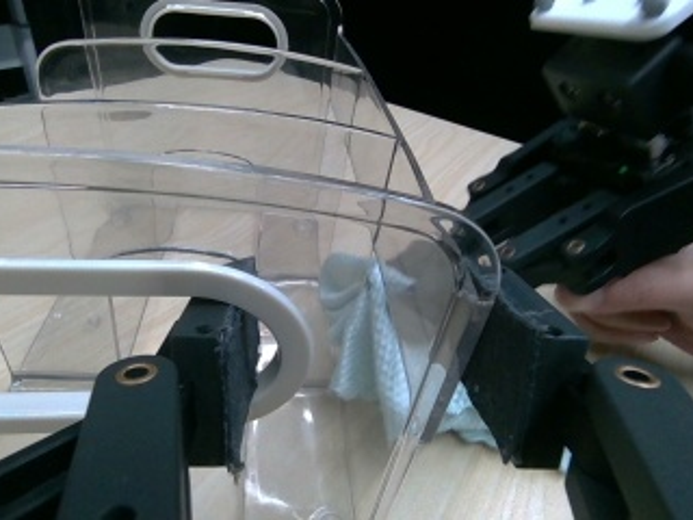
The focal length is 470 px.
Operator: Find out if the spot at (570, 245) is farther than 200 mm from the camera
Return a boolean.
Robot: false
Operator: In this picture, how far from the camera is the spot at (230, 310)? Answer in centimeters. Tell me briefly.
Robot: The spot at (230, 310) lies at roughly 7.9 cm from the camera.
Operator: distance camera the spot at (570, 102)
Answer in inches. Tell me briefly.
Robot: Along the camera's viewing axis, the spot at (570, 102) is 7.1 in out.
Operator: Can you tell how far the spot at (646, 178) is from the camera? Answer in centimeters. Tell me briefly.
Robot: Seen from the camera, the spot at (646, 178) lies at a depth of 16.4 cm.
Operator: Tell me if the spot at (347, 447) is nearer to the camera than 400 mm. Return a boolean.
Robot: true
